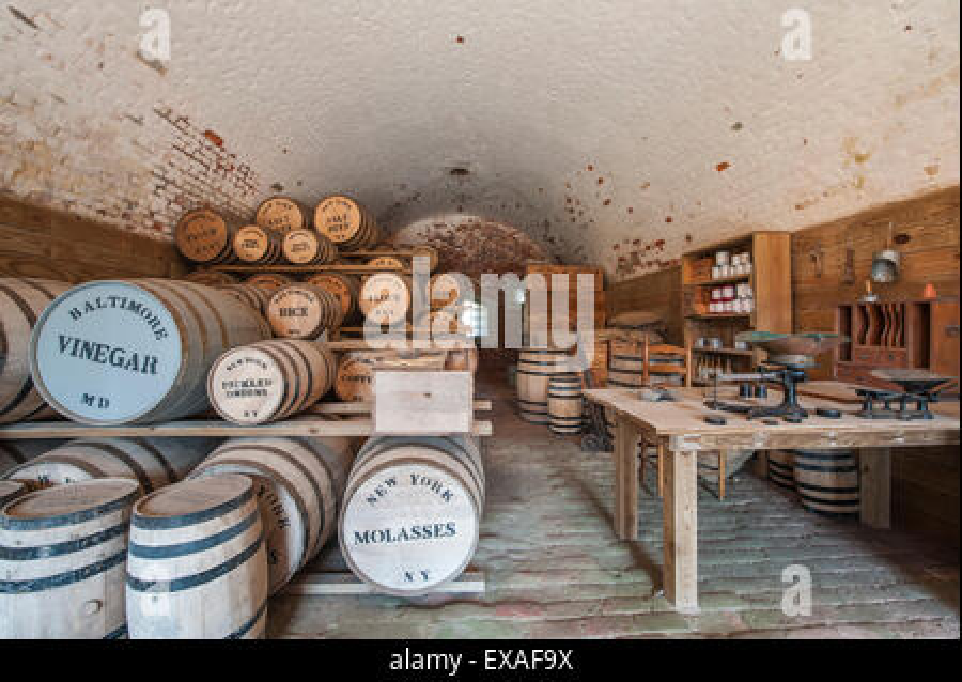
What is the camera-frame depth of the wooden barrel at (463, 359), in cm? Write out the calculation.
Edges: (445, 361), (478, 361)
Real size across the line of sight ≈ 29.0 cm
Size in the image = 478 - 445 = 33 px
Focal length ≈ 390 px
Depth = focal length × real size / size in the image = 390 × 29.0 / 33 = 342.7 cm
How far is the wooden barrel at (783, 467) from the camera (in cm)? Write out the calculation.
Edges: (784, 450), (787, 490)
Real size across the line of sight ≈ 28.6 cm
Size in the image = √((787 - 784)² + (490 - 450)²) = 40 px
Depth = focal length × real size / size in the image = 390 × 28.6 / 40 = 278.9 cm
